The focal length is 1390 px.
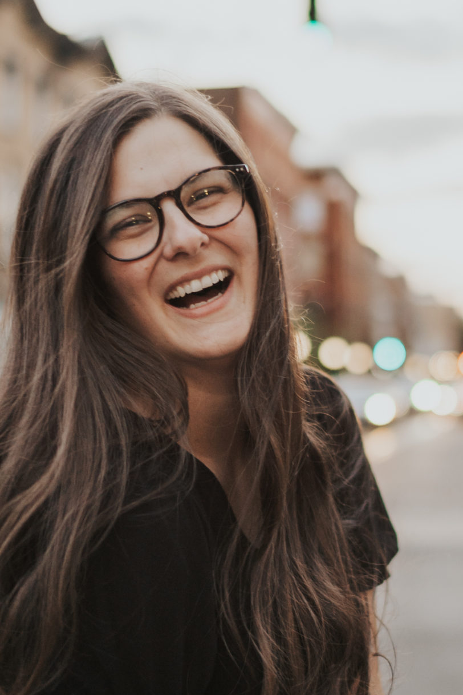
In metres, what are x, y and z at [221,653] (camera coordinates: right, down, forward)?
(-0.01, 0.37, 1.66)

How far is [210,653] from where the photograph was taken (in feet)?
5.11

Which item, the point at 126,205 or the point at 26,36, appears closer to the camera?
the point at 126,205

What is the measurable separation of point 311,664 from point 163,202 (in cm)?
60

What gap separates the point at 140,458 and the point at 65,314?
0.70ft

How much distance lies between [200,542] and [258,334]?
1.33 feet

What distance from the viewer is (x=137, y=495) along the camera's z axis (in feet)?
5.02

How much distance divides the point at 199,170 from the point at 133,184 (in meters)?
0.10

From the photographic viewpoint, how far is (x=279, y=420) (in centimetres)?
179

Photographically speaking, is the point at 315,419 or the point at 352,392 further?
the point at 352,392

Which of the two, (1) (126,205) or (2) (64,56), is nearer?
(1) (126,205)

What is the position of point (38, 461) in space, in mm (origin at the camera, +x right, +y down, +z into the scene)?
(-221, 131, 1594)

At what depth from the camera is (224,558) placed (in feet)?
5.53

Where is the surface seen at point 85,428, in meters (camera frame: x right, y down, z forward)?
(-0.17, 0.09, 1.59)

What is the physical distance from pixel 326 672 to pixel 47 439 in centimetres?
46

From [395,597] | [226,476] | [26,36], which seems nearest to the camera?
[226,476]

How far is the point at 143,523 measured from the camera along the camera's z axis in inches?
59.5

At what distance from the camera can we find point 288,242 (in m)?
2.46

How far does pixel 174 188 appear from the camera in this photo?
178 cm

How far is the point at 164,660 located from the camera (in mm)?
1491

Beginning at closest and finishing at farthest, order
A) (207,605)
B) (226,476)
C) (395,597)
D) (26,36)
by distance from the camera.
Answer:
1. (207,605)
2. (226,476)
3. (395,597)
4. (26,36)

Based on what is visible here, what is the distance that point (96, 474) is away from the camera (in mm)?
1532

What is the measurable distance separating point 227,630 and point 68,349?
0.39m
